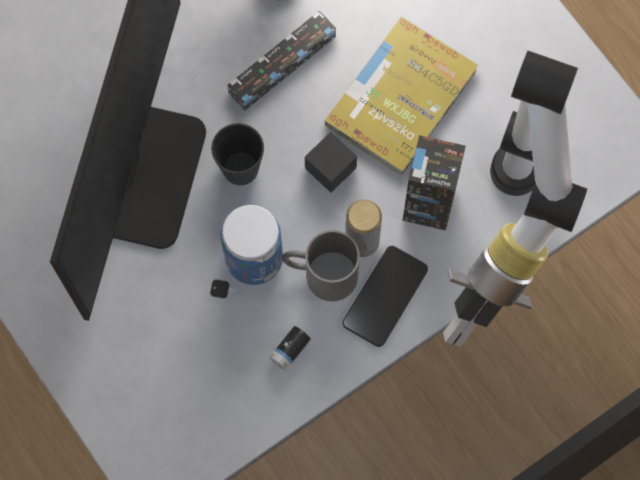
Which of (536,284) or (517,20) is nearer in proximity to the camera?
(517,20)

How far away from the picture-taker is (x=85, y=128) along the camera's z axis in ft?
8.679

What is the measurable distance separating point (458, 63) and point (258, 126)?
1.081 feet

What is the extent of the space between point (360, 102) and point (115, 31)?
0.411 meters

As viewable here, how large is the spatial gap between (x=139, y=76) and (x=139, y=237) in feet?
0.925

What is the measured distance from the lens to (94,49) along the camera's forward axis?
105.61 inches

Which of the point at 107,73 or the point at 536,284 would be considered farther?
the point at 536,284

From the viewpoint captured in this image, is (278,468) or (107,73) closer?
(107,73)

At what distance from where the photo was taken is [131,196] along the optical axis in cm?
260.4

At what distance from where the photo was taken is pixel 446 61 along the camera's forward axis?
2.650 m

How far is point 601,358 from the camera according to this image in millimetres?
3437

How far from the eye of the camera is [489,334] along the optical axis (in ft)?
11.323

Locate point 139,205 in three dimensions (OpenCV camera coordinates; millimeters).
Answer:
(-278, -53, 2599)

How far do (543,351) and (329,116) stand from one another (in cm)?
101.9

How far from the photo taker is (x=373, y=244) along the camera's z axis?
8.307 feet

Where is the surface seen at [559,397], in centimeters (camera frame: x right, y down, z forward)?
(48.5, 31.9, 341.4)

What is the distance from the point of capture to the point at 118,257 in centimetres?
258.7

